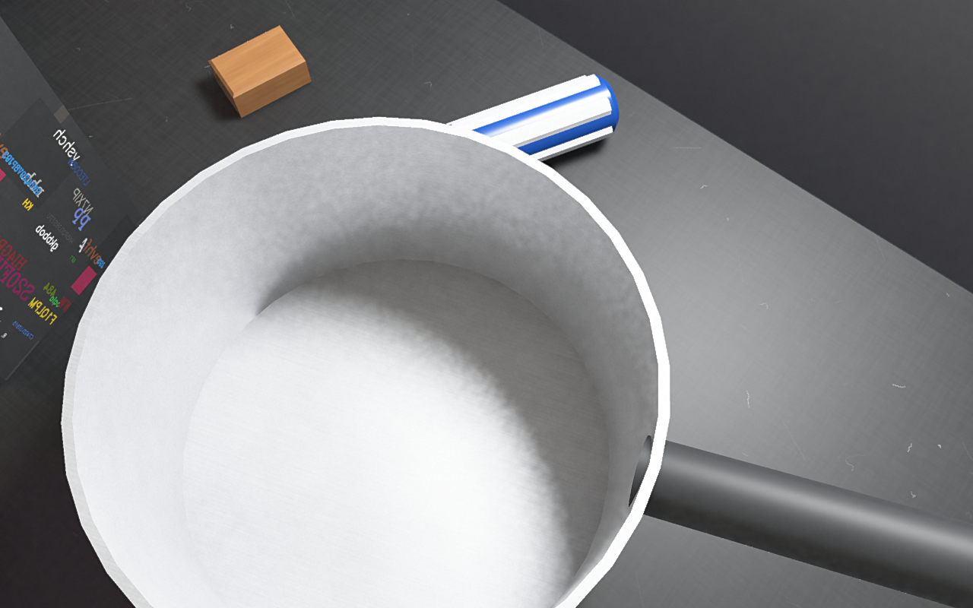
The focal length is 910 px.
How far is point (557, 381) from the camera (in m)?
0.350
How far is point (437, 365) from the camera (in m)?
0.353
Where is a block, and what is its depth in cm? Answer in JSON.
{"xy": [260, 71], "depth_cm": 39.3}
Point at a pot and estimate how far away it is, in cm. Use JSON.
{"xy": [410, 395], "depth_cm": 34.8}
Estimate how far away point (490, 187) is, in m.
0.307
